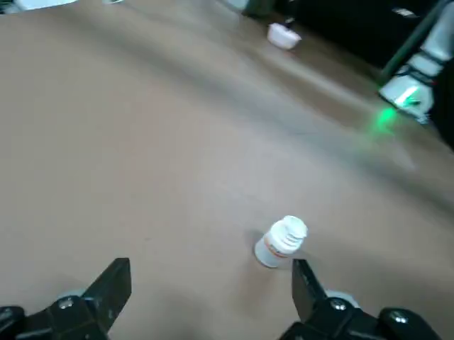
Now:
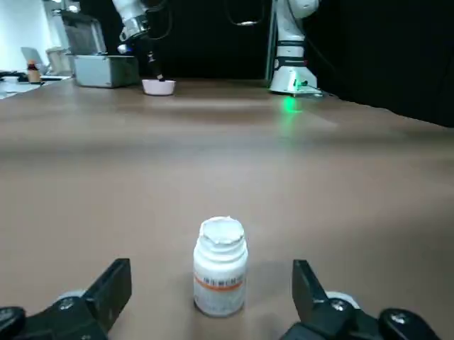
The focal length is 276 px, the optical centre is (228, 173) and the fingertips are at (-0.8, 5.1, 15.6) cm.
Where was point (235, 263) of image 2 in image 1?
[291, 247]
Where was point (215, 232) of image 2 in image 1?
[291, 227]
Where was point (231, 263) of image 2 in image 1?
[289, 246]
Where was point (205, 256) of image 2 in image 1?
[278, 235]
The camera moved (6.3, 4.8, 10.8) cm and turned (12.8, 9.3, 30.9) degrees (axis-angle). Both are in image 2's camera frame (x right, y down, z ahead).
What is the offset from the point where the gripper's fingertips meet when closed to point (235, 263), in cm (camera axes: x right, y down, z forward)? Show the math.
Match in image 1: (291, 247)
Lens distortion: small
Without the rotation = (291, 247) rotated by (-12.8, -9.3, -30.9) degrees = (296, 277)
Shift in x = 296 - 235 = 61 px
Pixels from centre = 296 - 228 = 68 px
Depth = (focal length * move right - pixels from centre * move ahead) / shift = (276 * 6.3 - 68 * 10.8) / 61 = (1738.8 - 734.4) / 61 = 1004.4 / 61 = 16.5 cm
Right of the camera = (x - centre x) * depth / focal length = (235 - 228) * 16.5 / 276 = 0.4 cm
Down from the camera = (y - centre y) * depth / focal length = (263 - 173) * 16.5 / 276 = 5.4 cm
Offset = (right, down, depth) - fingertips = (0.4, 5.4, 16.5) - (-0.8, 5.1, 15.6) = (1.2, 0.3, 0.9) cm
Between the fingers? maybe
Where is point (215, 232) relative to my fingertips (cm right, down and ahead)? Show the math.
Match in image 1: (291, 227)
Lens distortion: small
Without the rotation = (291, 227) rotated by (-12.8, -9.3, -30.9) degrees = (285, 259)
Shift in x = 285 - 215 = 70 px
Pixels from centre = 285 - 228 = 57 px
Depth = (focal length * move right - pixels from centre * move ahead) / shift = (276 * 6.3 - 57 * 10.8) / 70 = (1738.8 - 615.6) / 70 = 1123.2 / 70 = 16.0 cm
Right of the camera = (x - centre x) * depth / focal length = (215 - 228) * 16.0 / 276 = -0.8 cm
Down from the camera = (y - centre y) * depth / focal length = (232 - 173) * 16.0 / 276 = 3.4 cm
Offset = (right, down, depth) - fingertips = (-0.8, 3.4, 16.0) - (-0.8, 5.1, 15.6) = (0.0, -1.7, 0.4) cm
Between the fingers? maybe
